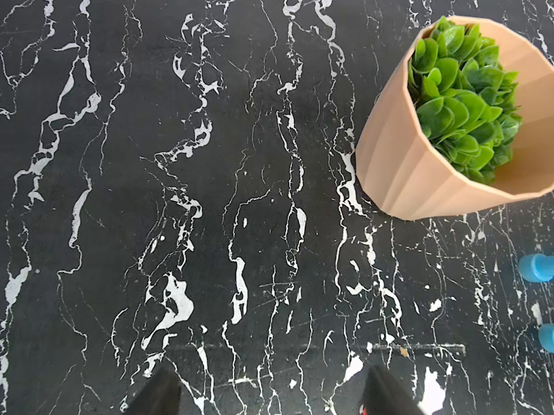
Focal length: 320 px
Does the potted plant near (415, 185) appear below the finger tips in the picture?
no

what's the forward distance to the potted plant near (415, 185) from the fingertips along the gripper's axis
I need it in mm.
151 millimetres

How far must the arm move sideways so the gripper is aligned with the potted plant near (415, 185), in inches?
4.1 inches right

